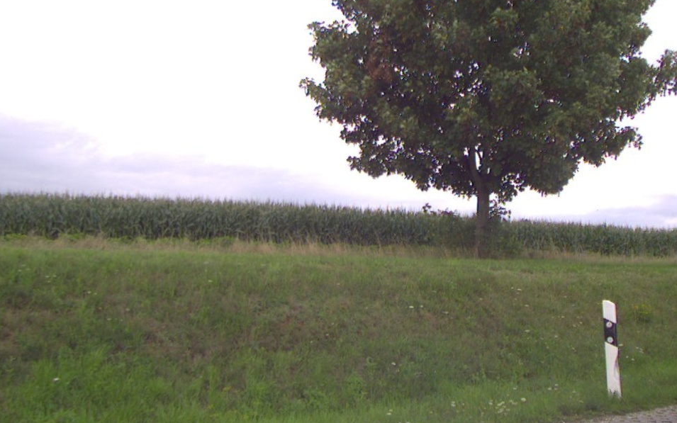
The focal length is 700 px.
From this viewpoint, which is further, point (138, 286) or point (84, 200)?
point (84, 200)

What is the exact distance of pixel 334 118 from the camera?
19.4 metres

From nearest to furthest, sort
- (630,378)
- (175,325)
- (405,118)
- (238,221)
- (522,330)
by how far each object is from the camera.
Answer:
(175,325)
(630,378)
(522,330)
(405,118)
(238,221)

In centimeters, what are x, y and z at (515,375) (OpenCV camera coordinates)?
(218, 194, 849)

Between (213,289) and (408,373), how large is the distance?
2513 mm

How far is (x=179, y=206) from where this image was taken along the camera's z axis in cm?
2698

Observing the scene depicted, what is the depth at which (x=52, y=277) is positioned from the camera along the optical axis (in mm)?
7755

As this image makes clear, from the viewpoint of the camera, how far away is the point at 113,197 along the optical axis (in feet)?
90.4

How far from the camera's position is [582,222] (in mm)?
33199

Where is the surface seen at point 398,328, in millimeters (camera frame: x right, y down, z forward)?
(774, 1457, 9040)

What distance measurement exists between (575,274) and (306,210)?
1740 centimetres

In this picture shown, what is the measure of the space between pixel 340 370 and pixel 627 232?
2967 cm

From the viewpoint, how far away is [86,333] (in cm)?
707

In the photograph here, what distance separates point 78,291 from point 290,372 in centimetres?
248

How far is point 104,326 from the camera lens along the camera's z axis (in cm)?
723

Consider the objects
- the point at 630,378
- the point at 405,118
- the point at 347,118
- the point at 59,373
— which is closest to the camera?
the point at 59,373

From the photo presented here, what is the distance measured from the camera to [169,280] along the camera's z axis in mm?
8278

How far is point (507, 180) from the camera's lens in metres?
18.9

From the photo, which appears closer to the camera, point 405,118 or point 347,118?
point 405,118

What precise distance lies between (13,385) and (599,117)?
624 inches

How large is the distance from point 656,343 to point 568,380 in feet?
9.25

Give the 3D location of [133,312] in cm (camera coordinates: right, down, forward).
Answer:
(-222, 106, 763)

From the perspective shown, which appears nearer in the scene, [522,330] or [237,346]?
[237,346]
